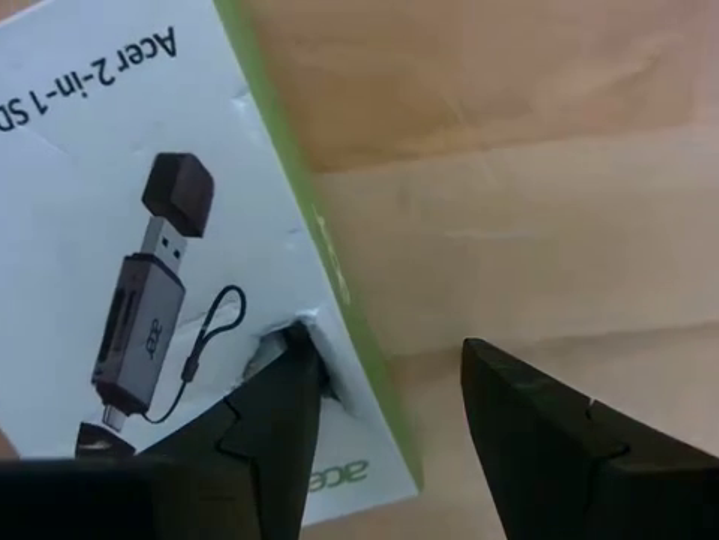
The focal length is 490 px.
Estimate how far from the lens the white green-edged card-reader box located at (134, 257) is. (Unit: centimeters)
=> 9.0
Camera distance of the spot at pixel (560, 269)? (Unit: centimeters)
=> 9.6
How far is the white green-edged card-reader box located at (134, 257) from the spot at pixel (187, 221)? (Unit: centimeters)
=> 1.3
